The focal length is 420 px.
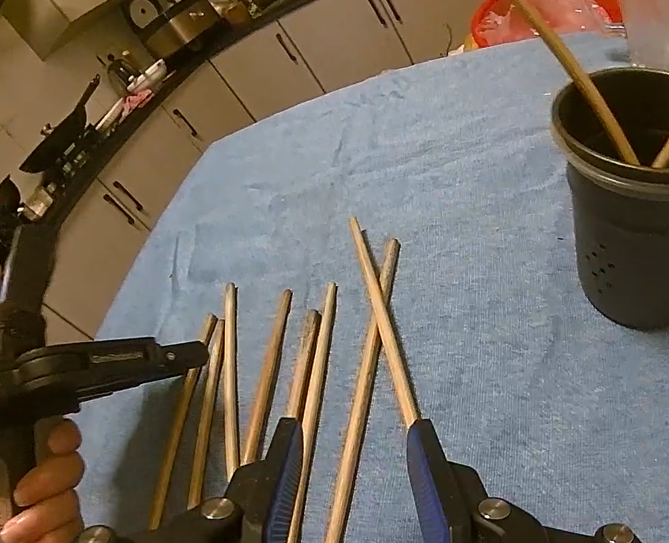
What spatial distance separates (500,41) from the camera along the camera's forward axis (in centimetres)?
54.4

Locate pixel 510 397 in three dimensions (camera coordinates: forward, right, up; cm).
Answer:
(17.6, 8.2, -5.7)

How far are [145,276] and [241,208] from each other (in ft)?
0.46

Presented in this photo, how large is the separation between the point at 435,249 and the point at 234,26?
1577mm

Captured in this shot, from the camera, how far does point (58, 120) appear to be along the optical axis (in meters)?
1.38

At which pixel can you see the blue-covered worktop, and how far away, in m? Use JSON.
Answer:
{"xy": [481, 358], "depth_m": 0.196}

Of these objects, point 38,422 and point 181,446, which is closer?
point 38,422

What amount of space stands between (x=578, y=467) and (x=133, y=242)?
1.24 meters

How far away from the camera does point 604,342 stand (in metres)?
0.17

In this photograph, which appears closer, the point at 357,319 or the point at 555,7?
the point at 357,319

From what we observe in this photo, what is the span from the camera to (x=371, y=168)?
0.35 metres

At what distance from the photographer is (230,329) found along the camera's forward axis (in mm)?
301

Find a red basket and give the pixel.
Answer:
[542,11]

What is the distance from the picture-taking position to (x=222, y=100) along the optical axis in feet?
5.04

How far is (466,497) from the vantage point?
0.08m

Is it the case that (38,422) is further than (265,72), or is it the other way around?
(265,72)

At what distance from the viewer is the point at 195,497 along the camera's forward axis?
0.722 feet

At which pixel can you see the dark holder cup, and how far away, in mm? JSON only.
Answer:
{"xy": [647, 242], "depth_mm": 123}

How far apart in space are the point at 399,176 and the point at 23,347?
28.4 cm

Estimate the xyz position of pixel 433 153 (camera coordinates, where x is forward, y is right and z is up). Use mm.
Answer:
(326, 79, 98)
